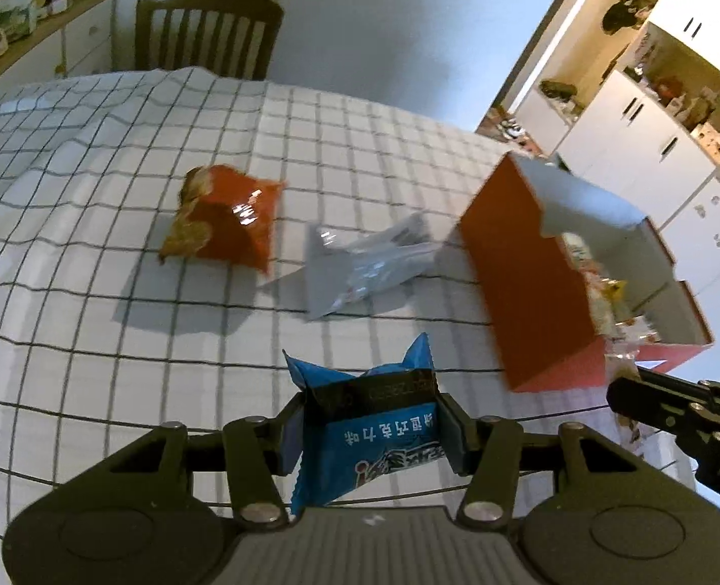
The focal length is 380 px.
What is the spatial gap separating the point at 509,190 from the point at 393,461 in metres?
0.288

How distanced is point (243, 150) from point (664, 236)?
206.2 centimetres

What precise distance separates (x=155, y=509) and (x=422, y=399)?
0.102m

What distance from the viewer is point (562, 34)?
204.7cm

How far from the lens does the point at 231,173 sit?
0.263 meters

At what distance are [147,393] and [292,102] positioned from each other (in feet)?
1.338

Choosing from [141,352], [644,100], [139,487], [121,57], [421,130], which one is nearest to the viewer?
[139,487]

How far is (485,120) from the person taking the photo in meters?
2.559

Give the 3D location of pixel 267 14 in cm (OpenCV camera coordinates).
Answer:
(-24.1, -71.0, 75.6)

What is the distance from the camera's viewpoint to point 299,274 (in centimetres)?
30.6

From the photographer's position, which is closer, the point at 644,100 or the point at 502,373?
the point at 502,373

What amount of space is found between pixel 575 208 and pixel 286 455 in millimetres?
443

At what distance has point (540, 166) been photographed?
35.1 centimetres

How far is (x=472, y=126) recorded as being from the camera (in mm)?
1274

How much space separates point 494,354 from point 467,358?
0.031 metres

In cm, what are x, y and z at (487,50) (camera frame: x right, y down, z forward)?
(40.5, -79.5, 100.4)

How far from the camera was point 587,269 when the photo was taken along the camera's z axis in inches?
14.13

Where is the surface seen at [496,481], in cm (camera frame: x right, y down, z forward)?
(2.7, 3.8, 6.6)

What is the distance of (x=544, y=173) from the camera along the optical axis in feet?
1.176

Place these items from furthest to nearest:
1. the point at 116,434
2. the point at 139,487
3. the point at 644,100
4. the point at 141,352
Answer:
1. the point at 644,100
2. the point at 141,352
3. the point at 116,434
4. the point at 139,487

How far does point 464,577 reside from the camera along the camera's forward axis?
0.138 ft

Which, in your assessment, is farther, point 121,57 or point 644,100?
point 644,100

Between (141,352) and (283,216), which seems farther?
(283,216)
